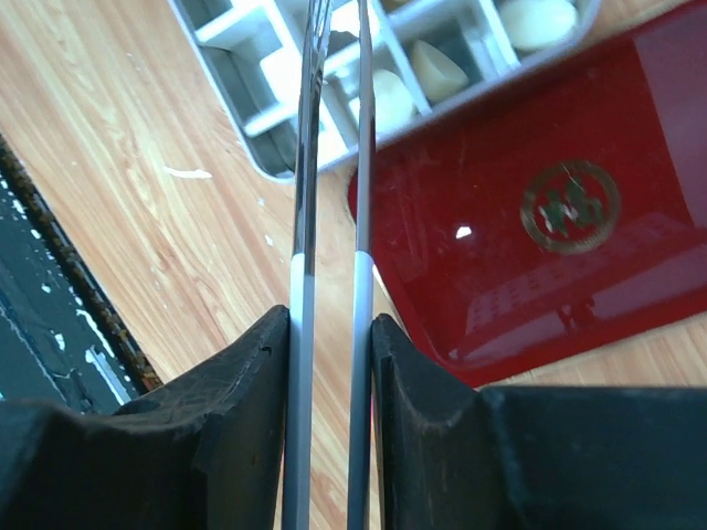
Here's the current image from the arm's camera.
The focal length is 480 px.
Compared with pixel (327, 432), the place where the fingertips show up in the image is higher.
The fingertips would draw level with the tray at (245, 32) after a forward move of 190 millimeters.
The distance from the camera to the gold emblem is 281 millimeters.
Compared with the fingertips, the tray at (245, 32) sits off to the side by 54 millimeters to the left.
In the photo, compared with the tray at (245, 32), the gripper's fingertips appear lower.
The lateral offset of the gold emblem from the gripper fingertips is 137 millimeters to the right.
